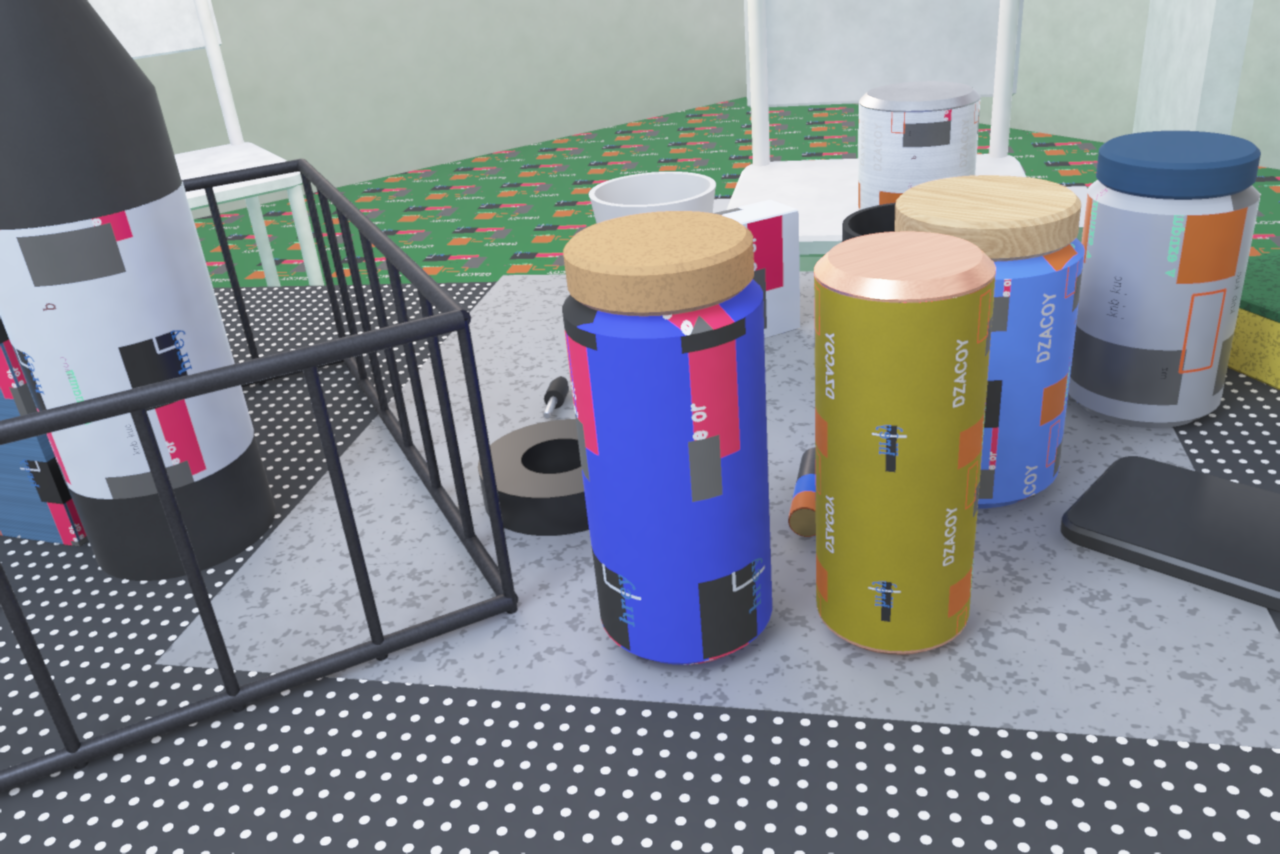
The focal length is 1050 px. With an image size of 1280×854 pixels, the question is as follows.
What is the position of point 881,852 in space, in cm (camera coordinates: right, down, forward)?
(6.6, 11.6, 28.6)

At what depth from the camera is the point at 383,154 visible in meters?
3.882

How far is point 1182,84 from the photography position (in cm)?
227.4

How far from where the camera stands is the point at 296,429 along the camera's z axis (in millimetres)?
550

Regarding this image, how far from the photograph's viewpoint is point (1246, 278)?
52.6cm

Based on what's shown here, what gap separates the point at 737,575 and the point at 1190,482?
20.6cm

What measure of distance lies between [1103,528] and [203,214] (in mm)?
3699

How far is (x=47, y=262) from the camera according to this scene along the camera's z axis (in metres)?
0.370

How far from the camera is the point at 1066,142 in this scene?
11.584ft

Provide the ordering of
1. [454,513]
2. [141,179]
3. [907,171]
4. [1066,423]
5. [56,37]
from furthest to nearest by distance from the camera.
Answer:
1. [907,171]
2. [1066,423]
3. [454,513]
4. [141,179]
5. [56,37]

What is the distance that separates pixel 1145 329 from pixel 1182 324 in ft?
0.047

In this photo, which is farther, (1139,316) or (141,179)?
(1139,316)

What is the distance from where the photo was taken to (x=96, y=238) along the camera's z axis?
37.2cm

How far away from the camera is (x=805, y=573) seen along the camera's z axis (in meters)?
0.401

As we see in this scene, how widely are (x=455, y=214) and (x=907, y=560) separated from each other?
3.191m

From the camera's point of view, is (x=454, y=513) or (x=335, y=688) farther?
(x=454, y=513)

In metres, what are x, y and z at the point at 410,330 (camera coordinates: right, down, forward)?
(-0.073, -0.031, 0.332)
